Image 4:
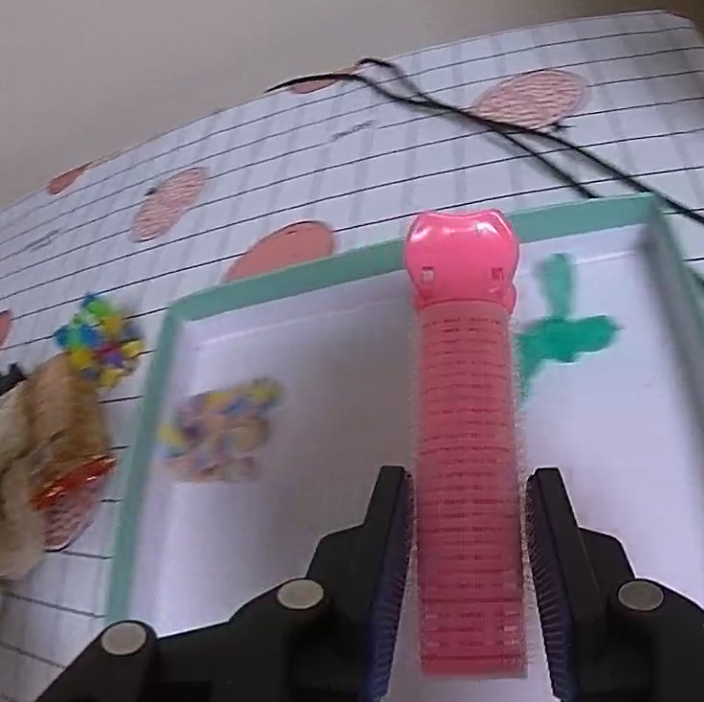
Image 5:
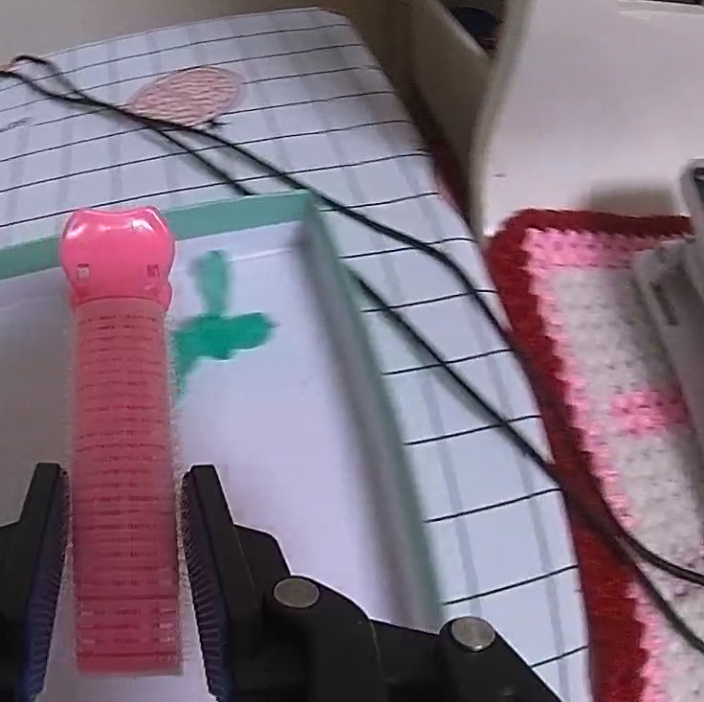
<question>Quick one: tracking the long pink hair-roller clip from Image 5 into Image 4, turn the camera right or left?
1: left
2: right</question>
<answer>2</answer>
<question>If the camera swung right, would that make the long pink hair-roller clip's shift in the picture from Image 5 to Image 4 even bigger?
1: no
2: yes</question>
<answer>1</answer>
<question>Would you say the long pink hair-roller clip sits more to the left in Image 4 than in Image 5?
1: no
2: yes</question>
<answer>1</answer>
